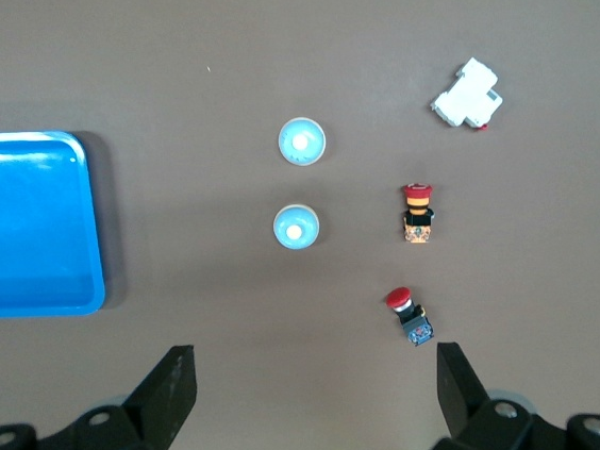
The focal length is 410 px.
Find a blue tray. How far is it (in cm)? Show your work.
Location: (50, 264)
Endpoints: (52, 131), (52, 315)
Span in pixels = 315 − 131 = 184 px
Real span ≈ 26.2 cm
Depth = focal length × real span / span in pixels = 410 × 26.2 / 184 = 58.4 cm
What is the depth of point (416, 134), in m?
0.562
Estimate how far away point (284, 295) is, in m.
0.607
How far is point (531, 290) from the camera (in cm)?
59.2
